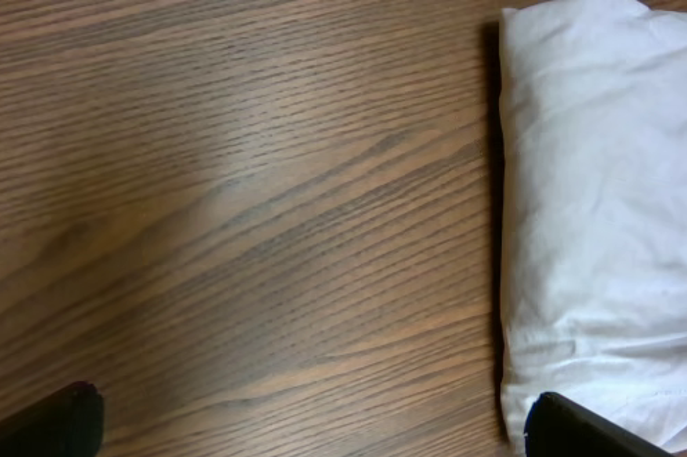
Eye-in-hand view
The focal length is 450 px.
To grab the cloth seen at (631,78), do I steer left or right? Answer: right
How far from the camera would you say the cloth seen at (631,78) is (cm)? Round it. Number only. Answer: 27
